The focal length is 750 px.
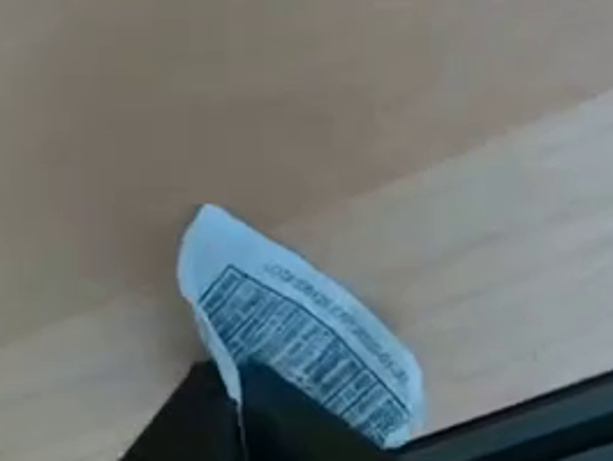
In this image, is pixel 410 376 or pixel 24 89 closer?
pixel 24 89

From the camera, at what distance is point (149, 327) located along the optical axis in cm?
9.9

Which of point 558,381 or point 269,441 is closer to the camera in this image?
point 269,441

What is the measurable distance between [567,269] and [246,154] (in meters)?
0.048

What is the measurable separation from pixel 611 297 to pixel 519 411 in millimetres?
21

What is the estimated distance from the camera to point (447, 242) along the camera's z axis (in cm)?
10.3

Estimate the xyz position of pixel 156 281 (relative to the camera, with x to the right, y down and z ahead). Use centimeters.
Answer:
(-2.0, 0.7, 9.6)

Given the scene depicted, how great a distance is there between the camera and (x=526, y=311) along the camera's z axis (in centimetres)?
11.0

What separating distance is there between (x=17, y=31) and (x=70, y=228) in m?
0.025

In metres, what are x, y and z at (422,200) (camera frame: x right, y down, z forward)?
(0.014, -0.004, 0.099)

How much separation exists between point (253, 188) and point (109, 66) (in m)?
0.023

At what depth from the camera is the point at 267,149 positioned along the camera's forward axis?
91 mm

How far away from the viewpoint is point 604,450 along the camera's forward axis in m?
0.118

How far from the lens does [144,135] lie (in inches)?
3.41

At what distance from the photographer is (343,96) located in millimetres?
90

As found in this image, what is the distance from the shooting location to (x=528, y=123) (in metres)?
0.097
